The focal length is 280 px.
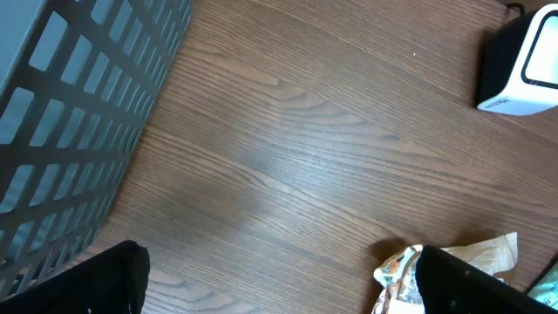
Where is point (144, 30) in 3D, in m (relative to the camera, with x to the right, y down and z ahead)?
(-0.110, -0.102, 0.226)

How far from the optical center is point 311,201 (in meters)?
0.378

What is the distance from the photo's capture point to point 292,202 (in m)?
0.374

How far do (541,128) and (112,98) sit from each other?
572mm

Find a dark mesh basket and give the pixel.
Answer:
(71,131)

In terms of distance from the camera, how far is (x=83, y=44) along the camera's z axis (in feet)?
0.503

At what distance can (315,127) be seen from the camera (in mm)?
382

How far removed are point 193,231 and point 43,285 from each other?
305 millimetres

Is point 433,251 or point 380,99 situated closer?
point 433,251

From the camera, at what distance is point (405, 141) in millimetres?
399

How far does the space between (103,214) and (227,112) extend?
18.9cm

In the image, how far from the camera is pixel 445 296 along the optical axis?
8.1 centimetres

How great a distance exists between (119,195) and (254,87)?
0.216 m

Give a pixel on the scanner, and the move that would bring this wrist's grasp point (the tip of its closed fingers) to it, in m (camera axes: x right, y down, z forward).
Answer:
(523, 64), offset (0.304, -0.150, 0.254)

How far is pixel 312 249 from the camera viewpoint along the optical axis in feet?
1.233

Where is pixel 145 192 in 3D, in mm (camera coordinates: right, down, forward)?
(-168, 42, 350)

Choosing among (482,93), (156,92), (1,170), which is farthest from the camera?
(482,93)

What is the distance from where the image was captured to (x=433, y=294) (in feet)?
0.282
